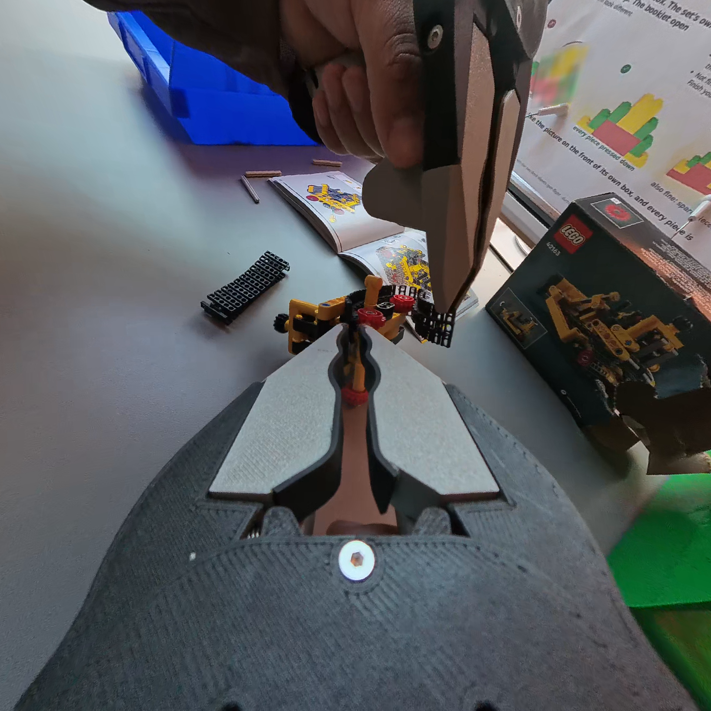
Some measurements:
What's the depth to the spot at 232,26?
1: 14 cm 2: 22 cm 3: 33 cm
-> 1: 14 cm
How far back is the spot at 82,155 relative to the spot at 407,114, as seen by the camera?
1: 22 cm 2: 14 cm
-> 2: 14 cm
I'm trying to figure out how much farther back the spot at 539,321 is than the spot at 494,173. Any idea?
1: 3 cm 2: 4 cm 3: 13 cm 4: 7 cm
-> 3: 13 cm
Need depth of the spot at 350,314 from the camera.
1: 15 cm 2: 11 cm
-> 1: 15 cm
